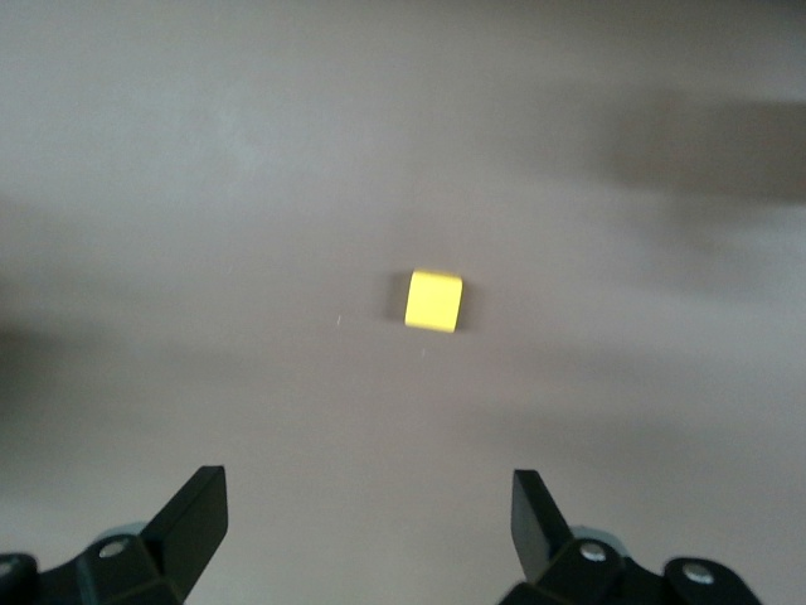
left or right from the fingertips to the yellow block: Right
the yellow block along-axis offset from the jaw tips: 32.3 cm
